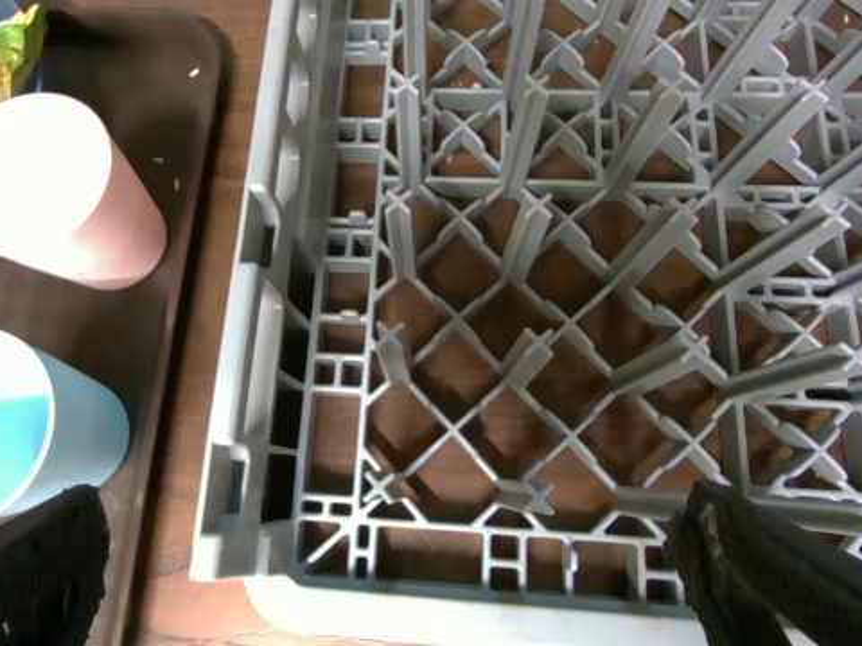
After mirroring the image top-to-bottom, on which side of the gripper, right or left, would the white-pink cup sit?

Left.

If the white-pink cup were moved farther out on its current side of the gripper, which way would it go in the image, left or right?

Left.

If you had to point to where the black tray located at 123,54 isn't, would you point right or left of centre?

Right.

